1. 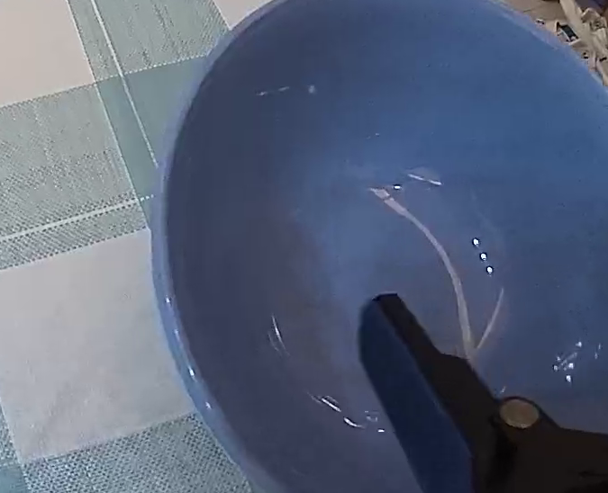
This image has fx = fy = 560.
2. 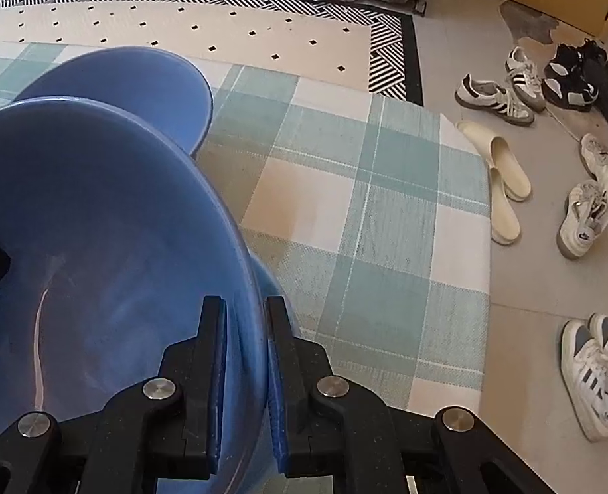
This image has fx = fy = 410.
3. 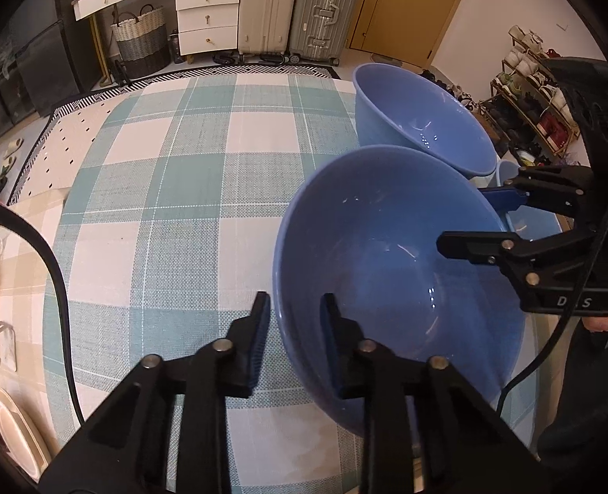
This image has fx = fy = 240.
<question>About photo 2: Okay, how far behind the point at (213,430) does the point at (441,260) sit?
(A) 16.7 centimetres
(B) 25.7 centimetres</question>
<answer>B</answer>
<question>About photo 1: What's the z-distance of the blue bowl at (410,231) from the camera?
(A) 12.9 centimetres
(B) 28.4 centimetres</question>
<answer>B</answer>
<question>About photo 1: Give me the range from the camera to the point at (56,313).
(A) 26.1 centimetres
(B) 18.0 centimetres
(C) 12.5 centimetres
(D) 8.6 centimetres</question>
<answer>A</answer>
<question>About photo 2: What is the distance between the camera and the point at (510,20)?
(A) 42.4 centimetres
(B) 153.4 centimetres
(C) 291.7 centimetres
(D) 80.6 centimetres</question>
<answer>B</answer>
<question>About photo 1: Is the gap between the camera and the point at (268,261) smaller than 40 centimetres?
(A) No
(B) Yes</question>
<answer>B</answer>
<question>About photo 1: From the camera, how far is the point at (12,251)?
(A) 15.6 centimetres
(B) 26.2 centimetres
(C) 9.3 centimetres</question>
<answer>B</answer>
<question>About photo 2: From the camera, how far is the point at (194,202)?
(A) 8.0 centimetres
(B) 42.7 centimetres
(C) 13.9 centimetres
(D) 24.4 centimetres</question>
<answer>C</answer>
